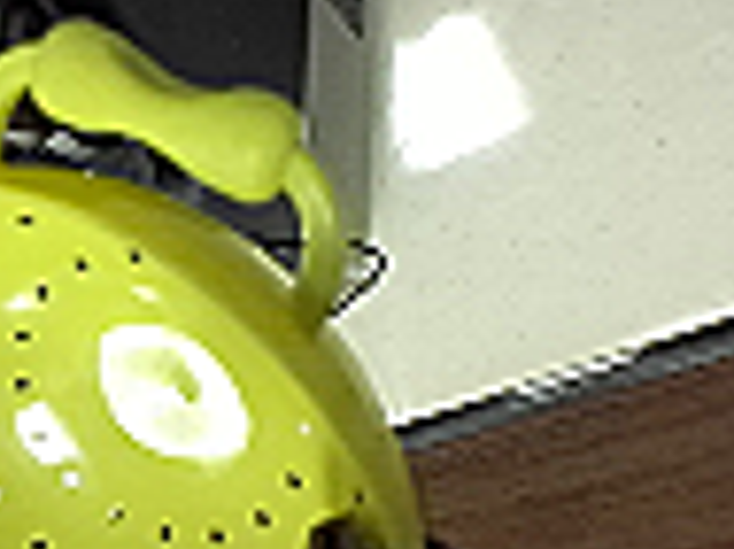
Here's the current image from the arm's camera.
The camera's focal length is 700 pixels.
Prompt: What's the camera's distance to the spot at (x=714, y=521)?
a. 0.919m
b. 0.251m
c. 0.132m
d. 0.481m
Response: a.

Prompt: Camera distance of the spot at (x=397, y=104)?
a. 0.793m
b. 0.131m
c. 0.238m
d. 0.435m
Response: a.

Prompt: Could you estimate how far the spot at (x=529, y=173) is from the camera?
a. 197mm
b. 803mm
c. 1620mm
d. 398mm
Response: b.

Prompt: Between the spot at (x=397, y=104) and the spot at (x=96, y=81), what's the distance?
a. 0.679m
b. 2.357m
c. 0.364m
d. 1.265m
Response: a.

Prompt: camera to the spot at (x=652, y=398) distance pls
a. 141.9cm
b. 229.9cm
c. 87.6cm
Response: c.

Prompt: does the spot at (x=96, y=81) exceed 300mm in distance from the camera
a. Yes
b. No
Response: b.

